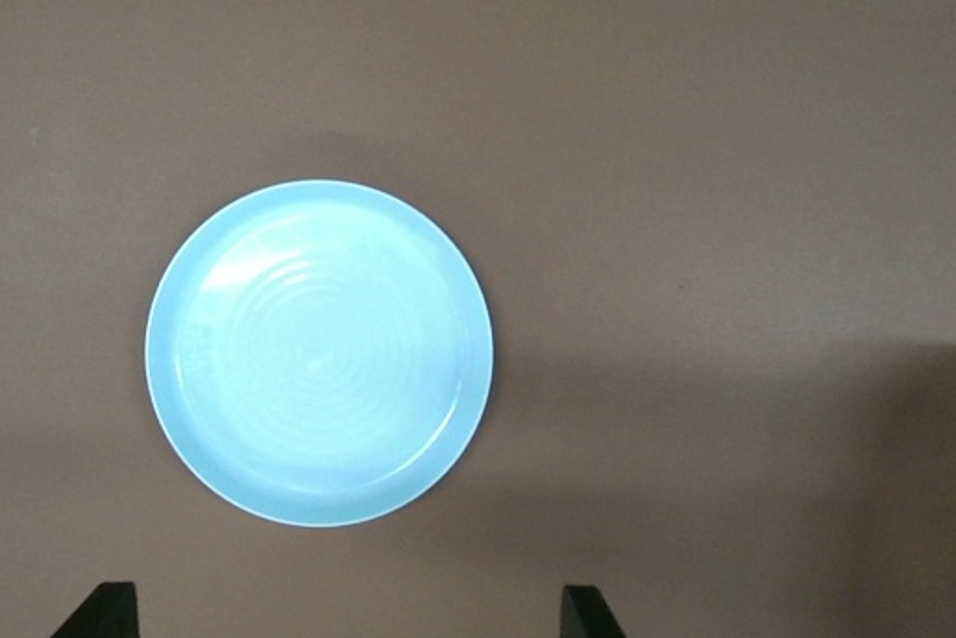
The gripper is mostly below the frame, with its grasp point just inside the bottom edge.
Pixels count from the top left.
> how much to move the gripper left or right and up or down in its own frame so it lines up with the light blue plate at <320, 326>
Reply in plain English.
Go 30 millimeters left and 57 millimeters up.
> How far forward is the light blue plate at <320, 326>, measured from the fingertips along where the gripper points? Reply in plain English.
That'd be 236 millimeters.
